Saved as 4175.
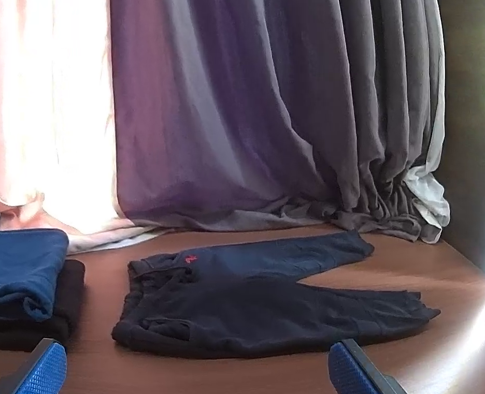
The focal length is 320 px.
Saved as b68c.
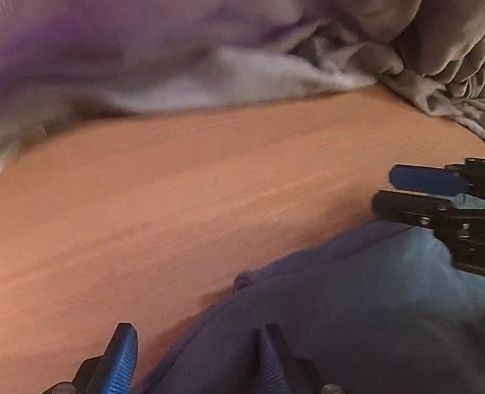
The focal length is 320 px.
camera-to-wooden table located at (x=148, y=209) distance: 7.4 in
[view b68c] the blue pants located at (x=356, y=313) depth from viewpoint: 6.4 in
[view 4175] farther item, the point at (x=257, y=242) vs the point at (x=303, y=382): the point at (x=257, y=242)
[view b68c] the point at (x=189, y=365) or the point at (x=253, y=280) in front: the point at (x=189, y=365)
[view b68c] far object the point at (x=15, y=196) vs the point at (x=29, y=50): the point at (x=15, y=196)
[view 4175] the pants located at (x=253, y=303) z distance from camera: 18.6 in
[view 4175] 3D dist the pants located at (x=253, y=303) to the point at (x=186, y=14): 21.1 in
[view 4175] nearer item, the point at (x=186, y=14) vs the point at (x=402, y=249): the point at (x=186, y=14)
